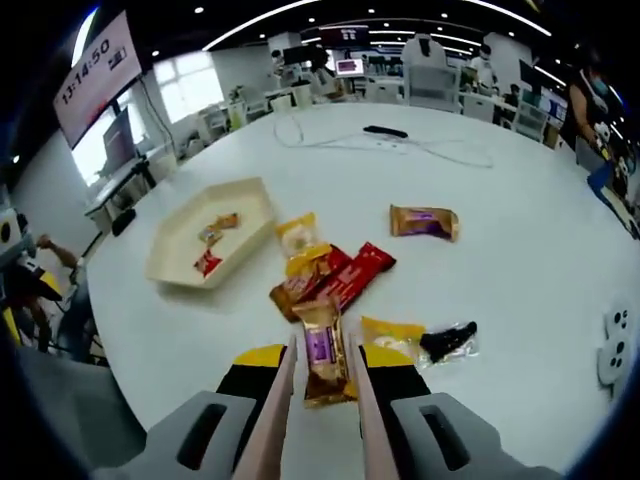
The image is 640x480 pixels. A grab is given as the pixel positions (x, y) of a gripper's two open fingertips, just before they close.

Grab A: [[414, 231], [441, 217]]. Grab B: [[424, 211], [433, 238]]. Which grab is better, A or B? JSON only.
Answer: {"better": "B", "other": "too_narrow"}

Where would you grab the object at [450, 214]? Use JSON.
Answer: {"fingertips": [[429, 205], [432, 247]]}

